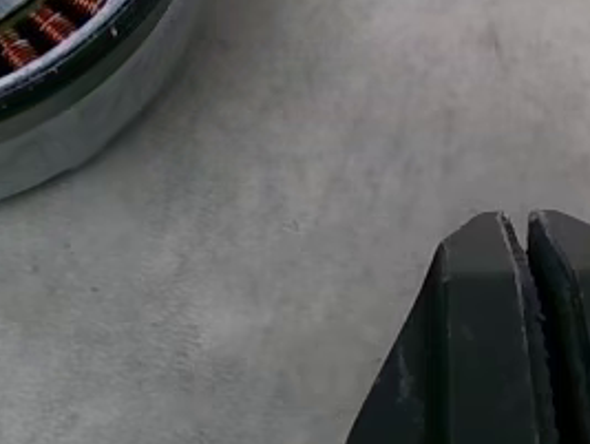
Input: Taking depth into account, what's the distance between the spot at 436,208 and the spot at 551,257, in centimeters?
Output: Looks like 5.4 cm.
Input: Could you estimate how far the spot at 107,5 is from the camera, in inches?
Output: Estimated at 4.1 in.
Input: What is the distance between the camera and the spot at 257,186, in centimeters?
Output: I'd say 12.9 cm.
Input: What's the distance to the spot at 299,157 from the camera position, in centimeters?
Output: The camera is 13.1 cm from the spot at 299,157.
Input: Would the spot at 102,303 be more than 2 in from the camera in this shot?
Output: yes
